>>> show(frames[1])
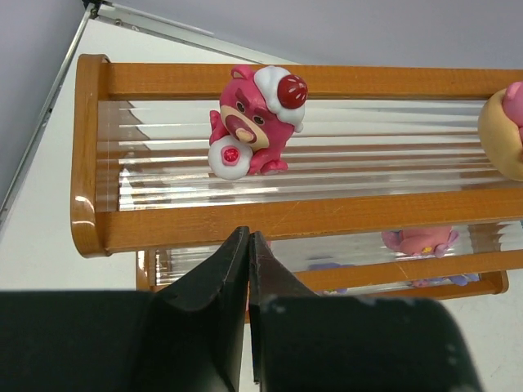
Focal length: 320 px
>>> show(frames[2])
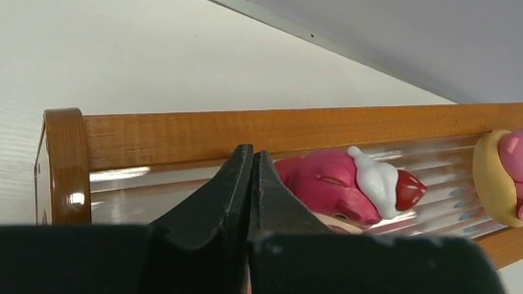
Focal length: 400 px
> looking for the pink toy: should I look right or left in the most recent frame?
Right
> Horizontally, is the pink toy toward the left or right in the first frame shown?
Right
